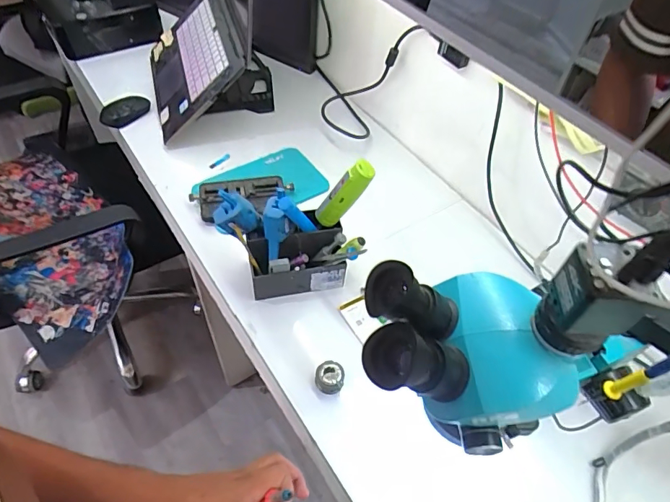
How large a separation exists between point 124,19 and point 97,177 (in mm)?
387

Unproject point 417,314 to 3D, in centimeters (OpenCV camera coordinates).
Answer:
(6.5, 5.0, 35.4)

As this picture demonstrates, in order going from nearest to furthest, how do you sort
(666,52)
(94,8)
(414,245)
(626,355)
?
1. (626,355)
2. (666,52)
3. (414,245)
4. (94,8)

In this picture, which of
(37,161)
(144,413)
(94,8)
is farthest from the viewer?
(144,413)

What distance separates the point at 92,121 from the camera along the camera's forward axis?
135.4 centimetres

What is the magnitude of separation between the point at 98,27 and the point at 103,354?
35.57 inches

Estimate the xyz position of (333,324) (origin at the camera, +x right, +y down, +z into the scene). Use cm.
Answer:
(-0.3, 11.0, 67.9)

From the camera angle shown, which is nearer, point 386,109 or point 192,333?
point 386,109

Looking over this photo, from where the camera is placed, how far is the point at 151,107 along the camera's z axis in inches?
35.23

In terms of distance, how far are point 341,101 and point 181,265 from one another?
90.0cm

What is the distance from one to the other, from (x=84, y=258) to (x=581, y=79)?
82.34 inches

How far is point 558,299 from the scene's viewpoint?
12.61 inches

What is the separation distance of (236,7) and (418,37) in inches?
13.23

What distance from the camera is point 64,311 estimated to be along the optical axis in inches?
36.56

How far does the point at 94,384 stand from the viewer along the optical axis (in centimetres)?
132.3

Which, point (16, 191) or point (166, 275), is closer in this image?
point (16, 191)

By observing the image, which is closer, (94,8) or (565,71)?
(94,8)

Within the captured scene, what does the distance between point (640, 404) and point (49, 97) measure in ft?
4.093

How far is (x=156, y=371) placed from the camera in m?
1.383

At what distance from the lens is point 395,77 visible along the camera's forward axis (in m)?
0.869

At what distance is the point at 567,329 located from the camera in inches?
12.28

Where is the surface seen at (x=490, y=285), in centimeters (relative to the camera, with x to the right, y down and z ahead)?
(13.2, 2.9, 38.3)

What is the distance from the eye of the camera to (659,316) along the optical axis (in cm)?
41.0
